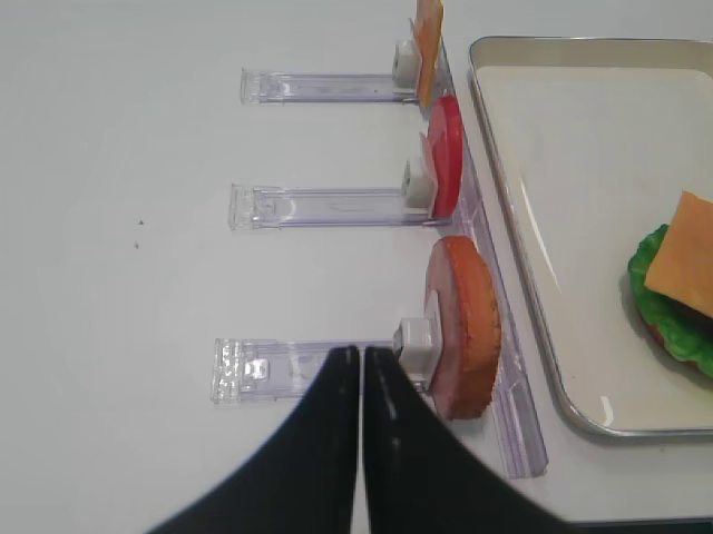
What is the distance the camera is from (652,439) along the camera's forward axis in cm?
29.2

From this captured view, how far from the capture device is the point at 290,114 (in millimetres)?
443

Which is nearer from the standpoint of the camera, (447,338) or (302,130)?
(447,338)

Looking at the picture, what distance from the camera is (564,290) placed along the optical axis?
1.143 ft

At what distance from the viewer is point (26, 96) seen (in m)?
0.451

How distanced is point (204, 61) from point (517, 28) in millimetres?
287

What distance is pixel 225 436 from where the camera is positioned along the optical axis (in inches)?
11.71

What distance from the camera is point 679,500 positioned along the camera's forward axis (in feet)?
0.905

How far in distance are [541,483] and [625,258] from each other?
0.160m

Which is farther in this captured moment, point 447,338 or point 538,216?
point 538,216

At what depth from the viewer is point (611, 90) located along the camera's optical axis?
454 mm

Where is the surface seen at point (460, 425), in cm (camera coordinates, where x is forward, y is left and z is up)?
(30.0, -5.6, -10.1)

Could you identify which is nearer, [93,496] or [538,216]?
[93,496]

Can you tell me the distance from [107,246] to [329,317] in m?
0.160

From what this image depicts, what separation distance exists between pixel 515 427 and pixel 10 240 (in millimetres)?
342

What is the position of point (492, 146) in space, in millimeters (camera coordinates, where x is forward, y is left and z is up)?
(412, -102, 72)

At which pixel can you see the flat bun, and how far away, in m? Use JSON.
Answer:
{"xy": [461, 327], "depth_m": 0.238}

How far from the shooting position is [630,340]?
329 millimetres
